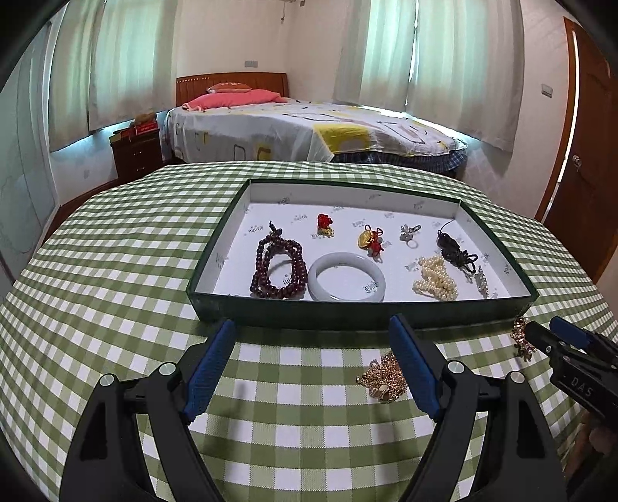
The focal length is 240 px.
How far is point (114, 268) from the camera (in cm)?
19.8
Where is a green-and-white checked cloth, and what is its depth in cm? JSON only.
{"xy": [288, 428], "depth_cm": 11.3}
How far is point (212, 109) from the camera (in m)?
1.482
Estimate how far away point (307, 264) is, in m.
0.226
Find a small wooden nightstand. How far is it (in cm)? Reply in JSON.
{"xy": [138, 155], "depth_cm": 144.9}
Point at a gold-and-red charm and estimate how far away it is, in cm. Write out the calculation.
Location: (370, 241)
Edges: (360, 234), (381, 245)
Apparent span = √((381 − 360)² + (245 − 234)²) = 24 px
True span ≈ 2.5 cm
Depth = focal length × true span ÷ apparent span = 240 × 2.5 ÷ 24 = 25.0 cm
